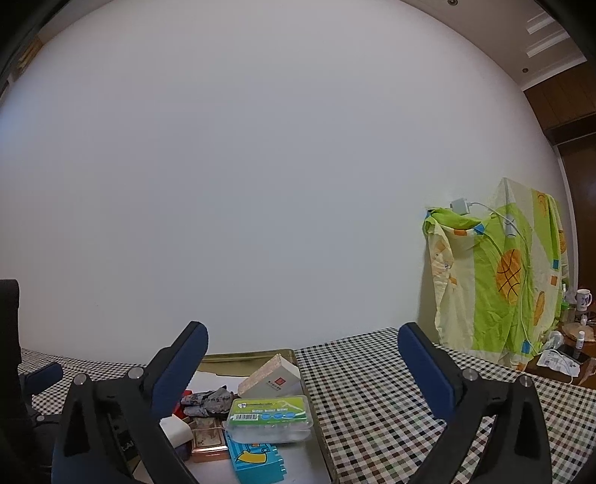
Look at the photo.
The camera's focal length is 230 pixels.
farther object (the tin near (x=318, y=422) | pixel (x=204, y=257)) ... Pixel (x=204, y=257)
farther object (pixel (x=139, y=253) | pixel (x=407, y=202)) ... Pixel (x=407, y=202)
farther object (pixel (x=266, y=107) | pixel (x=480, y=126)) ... Pixel (x=480, y=126)
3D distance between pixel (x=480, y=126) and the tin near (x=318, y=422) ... 1093 mm
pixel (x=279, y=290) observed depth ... 457 mm
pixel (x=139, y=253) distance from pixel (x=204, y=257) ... 142 mm
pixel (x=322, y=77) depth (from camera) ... 488 mm
